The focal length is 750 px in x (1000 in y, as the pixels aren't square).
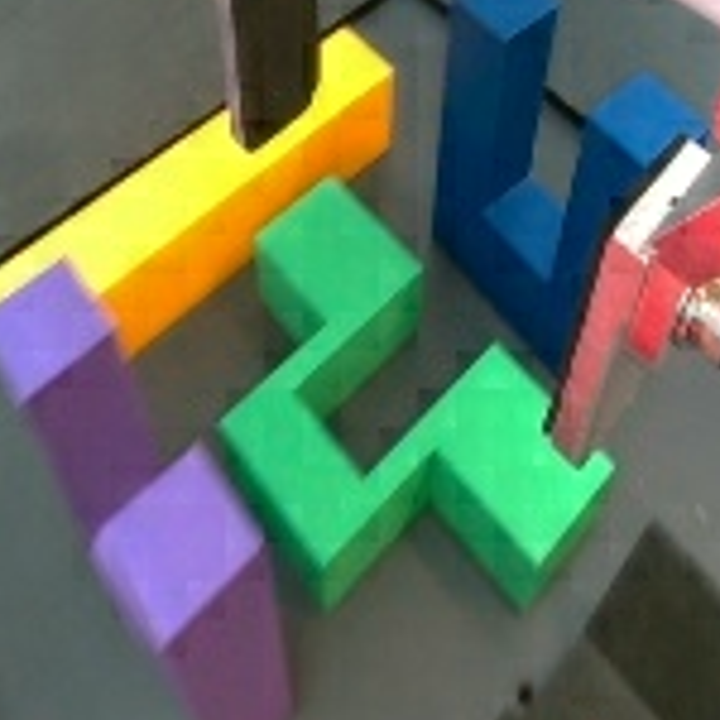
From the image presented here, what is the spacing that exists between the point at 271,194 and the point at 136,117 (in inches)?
3.45

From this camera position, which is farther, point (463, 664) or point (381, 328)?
point (381, 328)

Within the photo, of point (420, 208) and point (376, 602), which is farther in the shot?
point (420, 208)

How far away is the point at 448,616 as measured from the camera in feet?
0.912

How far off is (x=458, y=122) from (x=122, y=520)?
0.195 meters

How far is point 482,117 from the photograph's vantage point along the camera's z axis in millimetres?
303

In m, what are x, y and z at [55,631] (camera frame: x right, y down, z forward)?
(-0.113, 0.075, 0.275)

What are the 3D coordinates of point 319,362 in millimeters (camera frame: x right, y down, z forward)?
(-16, 1, 296)

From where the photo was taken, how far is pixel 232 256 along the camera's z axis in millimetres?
351

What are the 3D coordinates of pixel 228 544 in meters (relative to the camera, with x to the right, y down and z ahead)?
(-0.032, 0.034, 0.182)

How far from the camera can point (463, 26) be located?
292mm

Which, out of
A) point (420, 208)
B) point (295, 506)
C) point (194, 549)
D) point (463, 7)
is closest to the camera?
point (194, 549)

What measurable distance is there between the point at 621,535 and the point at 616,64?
0.598 feet

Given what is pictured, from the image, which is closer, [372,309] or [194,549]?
[194,549]

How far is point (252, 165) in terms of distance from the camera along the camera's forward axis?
0.338 metres

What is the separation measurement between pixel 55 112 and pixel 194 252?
9.6 centimetres

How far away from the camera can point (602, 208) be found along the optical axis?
26.6 cm

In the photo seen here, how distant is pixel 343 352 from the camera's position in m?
0.305

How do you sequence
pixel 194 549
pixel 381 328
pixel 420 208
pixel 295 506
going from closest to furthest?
1. pixel 194 549
2. pixel 295 506
3. pixel 381 328
4. pixel 420 208

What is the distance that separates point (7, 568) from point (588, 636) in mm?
219

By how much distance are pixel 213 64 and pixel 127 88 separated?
1.93 inches

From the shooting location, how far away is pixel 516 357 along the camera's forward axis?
1.094ft

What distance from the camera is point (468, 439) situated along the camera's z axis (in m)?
0.279
